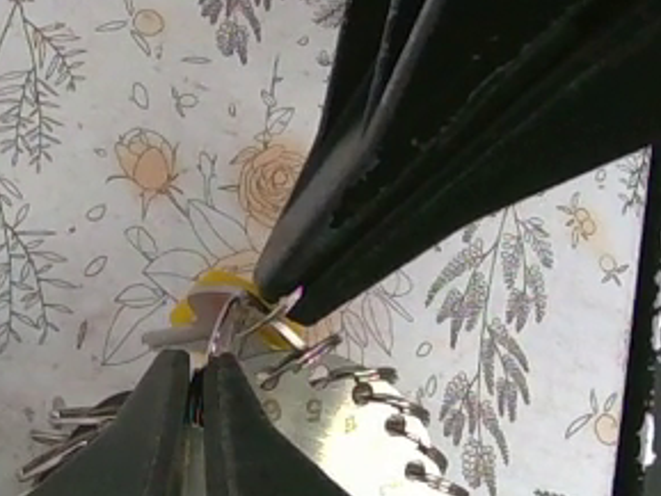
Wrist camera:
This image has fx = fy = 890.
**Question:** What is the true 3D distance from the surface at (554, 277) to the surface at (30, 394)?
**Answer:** 15.6 centimeters

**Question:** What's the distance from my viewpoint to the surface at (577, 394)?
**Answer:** 26.4 centimeters

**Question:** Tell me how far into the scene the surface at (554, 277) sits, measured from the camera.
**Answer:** 27.7 centimeters

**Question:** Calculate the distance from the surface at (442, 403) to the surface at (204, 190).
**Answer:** 8.8 centimeters

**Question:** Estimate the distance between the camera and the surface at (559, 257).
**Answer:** 28.0 centimeters

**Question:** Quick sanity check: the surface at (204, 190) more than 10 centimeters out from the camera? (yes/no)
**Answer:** Yes

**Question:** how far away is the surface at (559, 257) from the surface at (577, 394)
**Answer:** 4.2 centimeters

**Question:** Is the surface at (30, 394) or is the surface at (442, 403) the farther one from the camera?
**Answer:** The surface at (442, 403)

